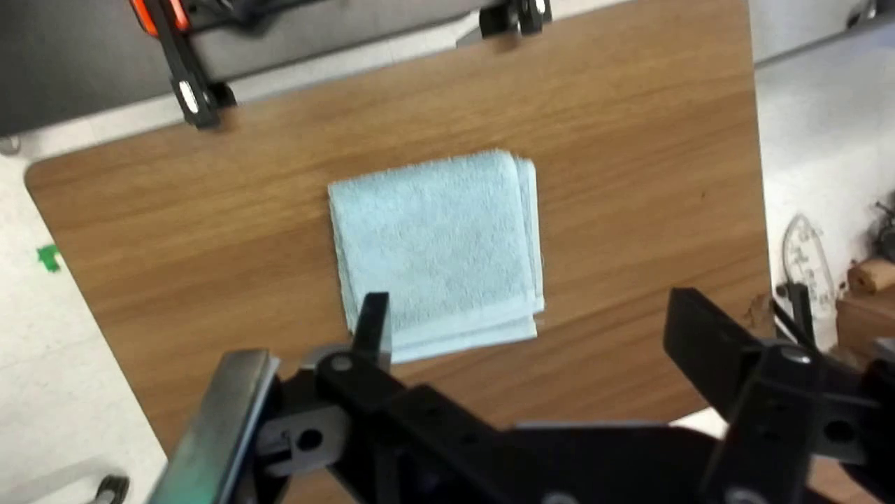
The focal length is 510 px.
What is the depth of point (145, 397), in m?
0.450
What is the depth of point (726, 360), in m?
0.130
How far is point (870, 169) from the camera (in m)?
1.446
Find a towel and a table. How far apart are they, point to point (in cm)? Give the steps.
Towel: pixel (441, 246), depth ≈ 46.1 cm
Table: pixel (644, 174), depth ≈ 48.8 cm
Offset in the image plane ≈ 20.4 cm
Depth offset = 48.8 - 46.1 = 2.7 cm
Distance = √(offset in the image plane² + depth offset²) = √(20.4² + 2.7²) = 20.6 cm
